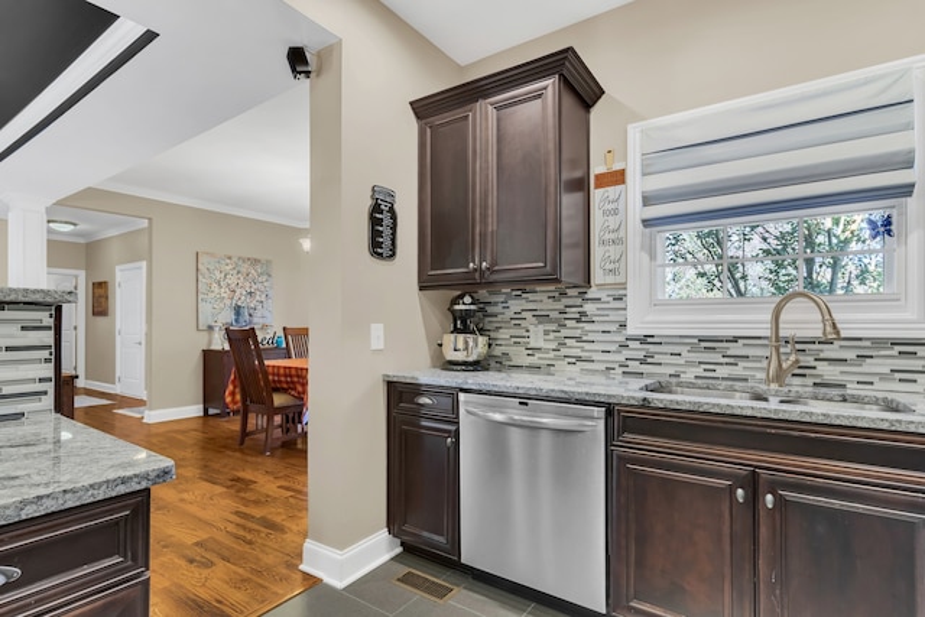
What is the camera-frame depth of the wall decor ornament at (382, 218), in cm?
236.3
